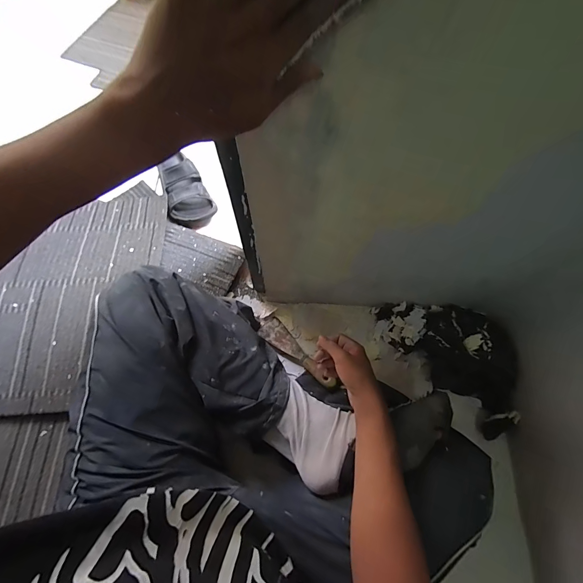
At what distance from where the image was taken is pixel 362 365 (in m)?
0.506

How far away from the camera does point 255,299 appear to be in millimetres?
735

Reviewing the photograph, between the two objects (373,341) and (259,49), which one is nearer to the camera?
(259,49)

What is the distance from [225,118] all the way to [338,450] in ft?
1.508

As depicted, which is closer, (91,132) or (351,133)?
(91,132)

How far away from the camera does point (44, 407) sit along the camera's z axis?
631mm

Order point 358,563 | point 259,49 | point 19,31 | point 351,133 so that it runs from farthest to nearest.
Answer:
point 19,31, point 358,563, point 351,133, point 259,49

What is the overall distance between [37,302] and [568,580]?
1.074 metres

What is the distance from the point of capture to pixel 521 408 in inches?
25.06

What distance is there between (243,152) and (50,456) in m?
0.663

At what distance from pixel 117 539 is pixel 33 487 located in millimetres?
494

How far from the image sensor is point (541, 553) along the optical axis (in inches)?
21.12

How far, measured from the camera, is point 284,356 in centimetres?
70.0

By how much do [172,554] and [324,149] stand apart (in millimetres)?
399

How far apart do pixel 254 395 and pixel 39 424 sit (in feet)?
1.448

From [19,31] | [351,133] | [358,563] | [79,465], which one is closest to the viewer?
[351,133]

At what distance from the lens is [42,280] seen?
28.47 inches

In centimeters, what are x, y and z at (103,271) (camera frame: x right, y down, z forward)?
(-42.2, -4.5, 73.4)

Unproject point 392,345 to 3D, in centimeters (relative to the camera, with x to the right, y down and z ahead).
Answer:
(22.0, 11.6, 69.7)

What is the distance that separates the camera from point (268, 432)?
0.533m

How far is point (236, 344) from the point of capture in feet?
1.841

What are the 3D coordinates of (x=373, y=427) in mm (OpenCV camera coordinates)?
(116, 193, 456)

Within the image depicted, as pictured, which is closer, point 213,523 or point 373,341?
point 213,523
